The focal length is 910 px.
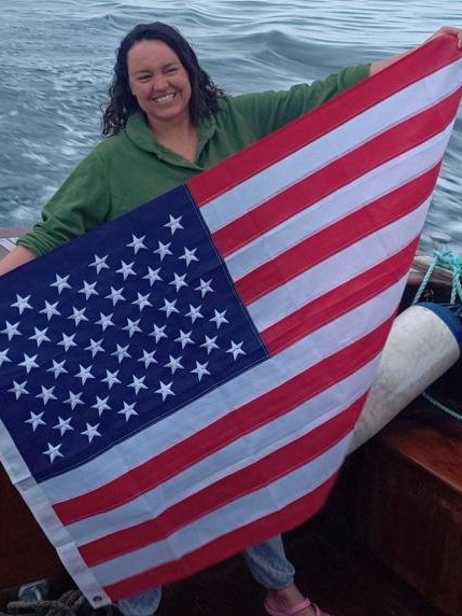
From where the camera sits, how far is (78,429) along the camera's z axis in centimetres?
188

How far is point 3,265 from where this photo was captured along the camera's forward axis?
182 centimetres

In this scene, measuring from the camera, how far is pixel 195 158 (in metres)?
2.06

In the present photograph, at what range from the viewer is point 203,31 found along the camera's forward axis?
11.0m

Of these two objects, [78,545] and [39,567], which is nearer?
[78,545]

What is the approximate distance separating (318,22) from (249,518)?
41.1 ft

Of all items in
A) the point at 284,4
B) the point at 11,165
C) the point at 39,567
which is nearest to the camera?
the point at 39,567

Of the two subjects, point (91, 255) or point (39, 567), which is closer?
point (91, 255)

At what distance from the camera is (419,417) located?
2.49 m

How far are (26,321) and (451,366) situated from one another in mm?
1220

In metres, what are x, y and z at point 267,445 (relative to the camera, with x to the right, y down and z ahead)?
(0.08, 0.28, 1.98)

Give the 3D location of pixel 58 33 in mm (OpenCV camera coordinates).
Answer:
(-1984, -3146, 10158)

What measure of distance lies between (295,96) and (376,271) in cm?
48

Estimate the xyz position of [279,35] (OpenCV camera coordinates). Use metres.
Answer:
(0.59, -3.29, 10.73)

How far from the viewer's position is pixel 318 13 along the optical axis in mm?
14938

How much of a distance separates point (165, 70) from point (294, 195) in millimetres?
396

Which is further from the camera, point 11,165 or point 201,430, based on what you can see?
point 11,165

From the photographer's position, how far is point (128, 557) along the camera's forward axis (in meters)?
2.00

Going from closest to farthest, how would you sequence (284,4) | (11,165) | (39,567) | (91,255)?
1. (91,255)
2. (39,567)
3. (11,165)
4. (284,4)

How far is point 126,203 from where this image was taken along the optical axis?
6.47 ft

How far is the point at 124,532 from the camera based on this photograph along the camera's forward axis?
1966 mm

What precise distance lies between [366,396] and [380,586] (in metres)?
0.62

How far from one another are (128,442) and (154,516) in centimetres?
17
